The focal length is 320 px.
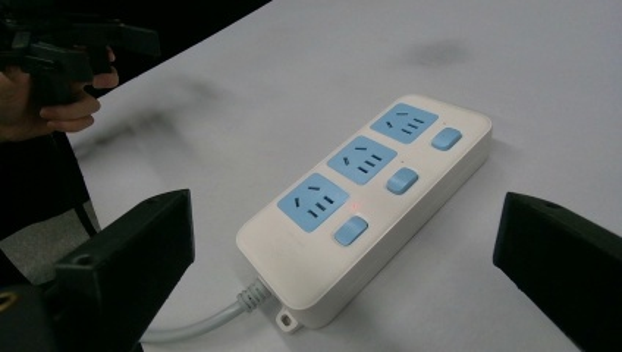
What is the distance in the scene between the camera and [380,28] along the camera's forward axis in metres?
0.391

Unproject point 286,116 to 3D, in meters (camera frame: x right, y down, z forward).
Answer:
(-0.024, -0.059, 0.318)

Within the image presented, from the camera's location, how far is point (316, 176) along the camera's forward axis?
205mm

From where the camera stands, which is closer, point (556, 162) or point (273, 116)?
point (556, 162)

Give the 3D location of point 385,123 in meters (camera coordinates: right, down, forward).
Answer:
(0.052, -0.036, 0.221)

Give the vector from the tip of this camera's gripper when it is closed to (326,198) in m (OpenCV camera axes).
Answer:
(0.001, 0.007, 0.077)

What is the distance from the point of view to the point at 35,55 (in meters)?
0.248

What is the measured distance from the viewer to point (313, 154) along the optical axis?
0.267 metres

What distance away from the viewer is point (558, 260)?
2.84 inches

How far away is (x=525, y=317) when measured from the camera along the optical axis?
0.477 feet

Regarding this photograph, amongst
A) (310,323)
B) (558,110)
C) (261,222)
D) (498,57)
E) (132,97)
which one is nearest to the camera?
(310,323)

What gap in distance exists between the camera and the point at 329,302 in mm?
157

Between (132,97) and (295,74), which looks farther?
(132,97)

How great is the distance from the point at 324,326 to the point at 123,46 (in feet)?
1.122

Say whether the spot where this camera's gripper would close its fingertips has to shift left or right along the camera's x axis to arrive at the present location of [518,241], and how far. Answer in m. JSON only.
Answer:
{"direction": "right", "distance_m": 0.046}

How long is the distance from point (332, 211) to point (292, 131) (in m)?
0.135

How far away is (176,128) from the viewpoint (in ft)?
1.214

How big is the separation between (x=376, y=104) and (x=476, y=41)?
124mm

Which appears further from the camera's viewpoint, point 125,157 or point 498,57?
point 125,157

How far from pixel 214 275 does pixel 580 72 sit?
0.306 m

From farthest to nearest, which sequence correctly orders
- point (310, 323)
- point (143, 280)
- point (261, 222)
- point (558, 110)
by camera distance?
point (558, 110)
point (261, 222)
point (310, 323)
point (143, 280)

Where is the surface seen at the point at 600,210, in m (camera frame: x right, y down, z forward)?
(0.154, 0.018, 0.168)

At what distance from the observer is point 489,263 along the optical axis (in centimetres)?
16.7

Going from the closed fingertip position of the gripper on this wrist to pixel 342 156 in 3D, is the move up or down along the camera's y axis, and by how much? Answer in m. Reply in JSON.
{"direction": "up", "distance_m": 0.019}

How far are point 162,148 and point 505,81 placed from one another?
13.28 inches

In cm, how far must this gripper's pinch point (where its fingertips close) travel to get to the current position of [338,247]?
6.2

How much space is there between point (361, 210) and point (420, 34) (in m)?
0.266
